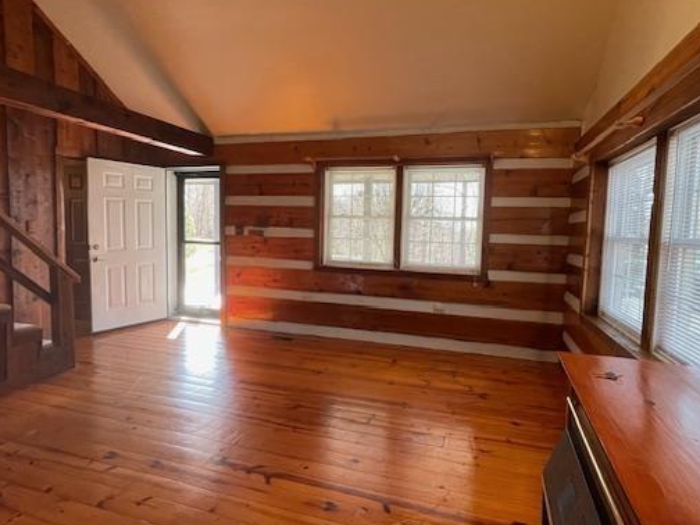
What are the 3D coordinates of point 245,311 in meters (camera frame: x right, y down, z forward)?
(-1.26, 0.59, 5.11)

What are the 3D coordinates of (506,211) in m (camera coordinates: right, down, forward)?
(1.54, -0.50, 3.93)

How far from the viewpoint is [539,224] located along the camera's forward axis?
3834mm

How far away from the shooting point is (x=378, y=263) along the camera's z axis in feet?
14.8

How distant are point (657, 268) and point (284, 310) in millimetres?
3753

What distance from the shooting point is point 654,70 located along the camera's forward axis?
6.73 ft

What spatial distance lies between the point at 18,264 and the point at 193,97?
232 centimetres

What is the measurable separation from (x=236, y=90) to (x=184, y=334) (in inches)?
109

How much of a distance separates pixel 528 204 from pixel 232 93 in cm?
318

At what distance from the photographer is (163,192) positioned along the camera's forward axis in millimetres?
5424

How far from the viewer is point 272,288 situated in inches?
195

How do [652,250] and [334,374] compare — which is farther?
[334,374]

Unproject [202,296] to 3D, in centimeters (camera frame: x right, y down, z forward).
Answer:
(-206, 47, 596)

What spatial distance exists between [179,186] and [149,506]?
4.67 m

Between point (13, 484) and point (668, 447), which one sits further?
point (13, 484)

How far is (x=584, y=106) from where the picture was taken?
137 inches

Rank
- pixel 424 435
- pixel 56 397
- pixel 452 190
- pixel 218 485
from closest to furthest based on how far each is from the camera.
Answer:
pixel 218 485 → pixel 424 435 → pixel 56 397 → pixel 452 190

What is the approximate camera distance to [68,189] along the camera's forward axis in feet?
15.3

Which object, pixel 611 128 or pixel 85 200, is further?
pixel 85 200

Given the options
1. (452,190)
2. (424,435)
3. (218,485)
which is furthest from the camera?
(452,190)

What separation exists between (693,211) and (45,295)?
449cm

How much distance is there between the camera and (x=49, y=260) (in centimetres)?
352

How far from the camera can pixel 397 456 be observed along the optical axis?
7.64 feet
